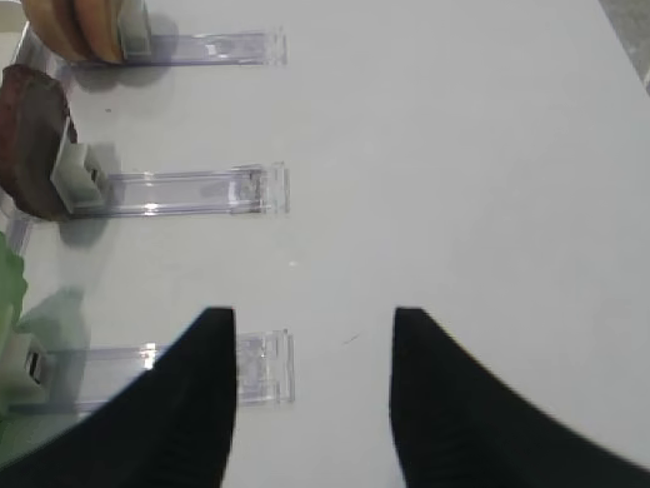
i need the depth for the spot near (x=463, y=164)
Round it.

38 cm

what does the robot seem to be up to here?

maybe picking up or sorting toy food pieces

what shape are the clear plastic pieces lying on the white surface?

they're long, narrow straight strips, like rails.

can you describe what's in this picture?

two dark gripper fingers reach over a white surface, with clear plastic rails on the left holding tan, dark brown and green pieces that look like toy food.

